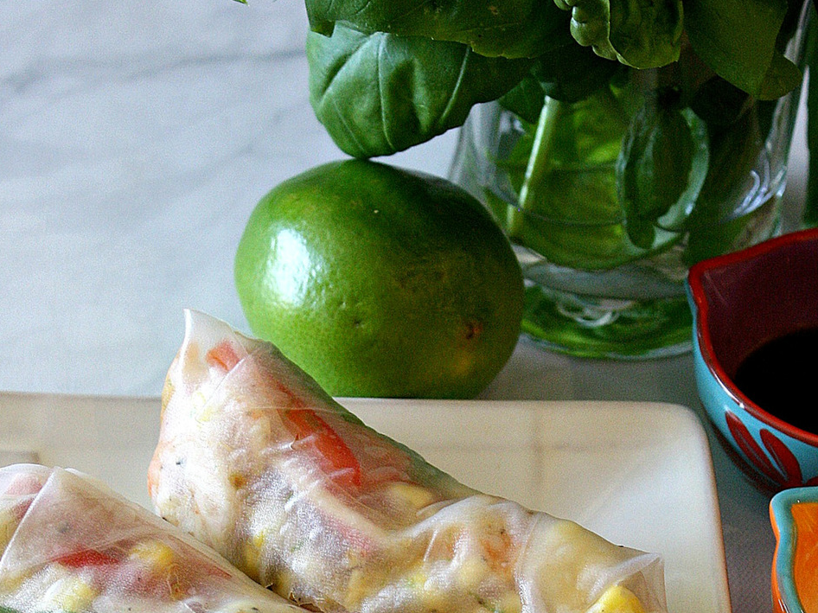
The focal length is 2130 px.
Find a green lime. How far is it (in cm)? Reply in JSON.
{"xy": [381, 280], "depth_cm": 45.1}
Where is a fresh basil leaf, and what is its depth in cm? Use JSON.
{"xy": [399, 86], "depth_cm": 44.7}
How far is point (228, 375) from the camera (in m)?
0.429
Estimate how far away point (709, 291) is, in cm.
45.7
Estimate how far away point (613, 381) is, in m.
0.504
